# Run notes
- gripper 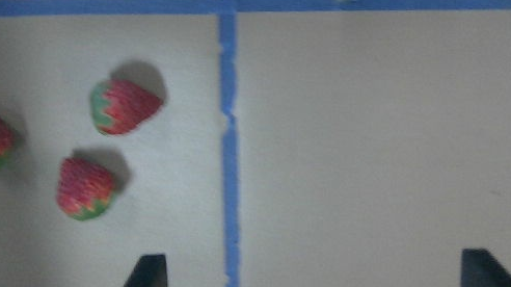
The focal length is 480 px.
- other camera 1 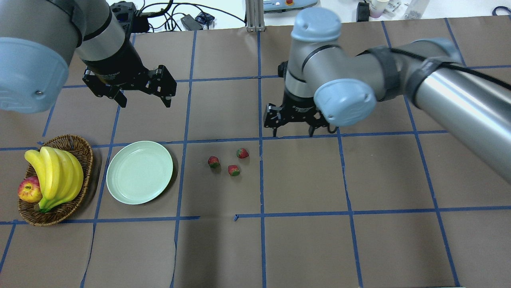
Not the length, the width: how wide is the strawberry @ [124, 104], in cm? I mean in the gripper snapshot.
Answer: Around 3.1 cm.
